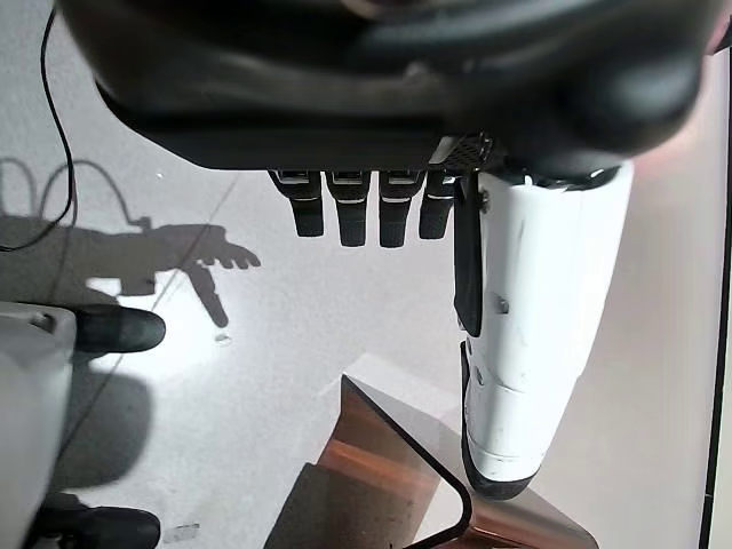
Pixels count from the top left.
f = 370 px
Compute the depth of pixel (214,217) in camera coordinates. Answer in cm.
51.2
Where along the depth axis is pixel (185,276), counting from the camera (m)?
0.506
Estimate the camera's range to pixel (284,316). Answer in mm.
557
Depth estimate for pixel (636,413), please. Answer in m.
0.957
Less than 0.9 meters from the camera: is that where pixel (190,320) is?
yes
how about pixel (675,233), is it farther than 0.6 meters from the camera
yes
